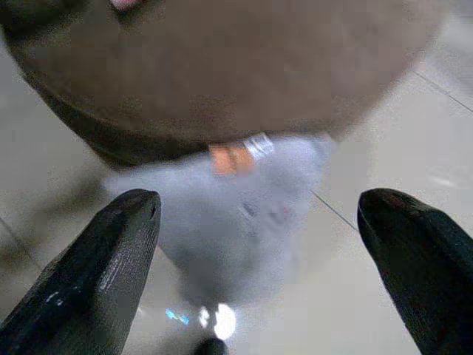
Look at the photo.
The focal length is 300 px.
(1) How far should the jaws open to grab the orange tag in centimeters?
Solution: 4.7
